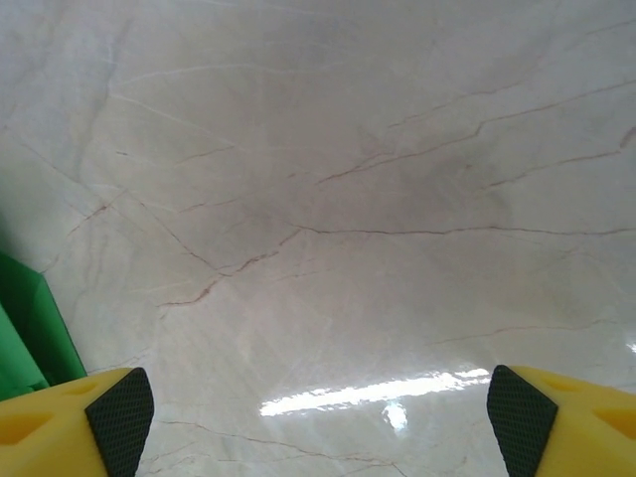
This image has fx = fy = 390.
Which of the spot at x=99, y=277 and the spot at x=497, y=107 is at the front, depth-wise? Answer in a sentence.
Between the spot at x=99, y=277 and the spot at x=497, y=107, the one closer to the camera is the spot at x=497, y=107.
What's the z-distance of the spot at x=91, y=198 from the camera in centimetres? Answer in a sentence.
Seen from the camera, the spot at x=91, y=198 lies at a depth of 15.5 cm.
Is the spot at x=113, y=341 nearer to the camera than the spot at x=489, y=38, or the other way round? Answer in a sentence.
Between the spot at x=489, y=38 and the spot at x=113, y=341, the one more in the foreground is the spot at x=489, y=38.
Which has the larger depth value, the spot at x=332, y=150 or the spot at x=208, y=323? Answer in a sentence.
Comparing the spot at x=208, y=323 and the spot at x=332, y=150, the more distant object is the spot at x=208, y=323.
How far off is the spot at x=332, y=150 from the spot at x=99, y=277 in centimetres? Answer in a sentence.
The distance separating the spot at x=99, y=277 and the spot at x=332, y=150 is roughly 11.0 cm.
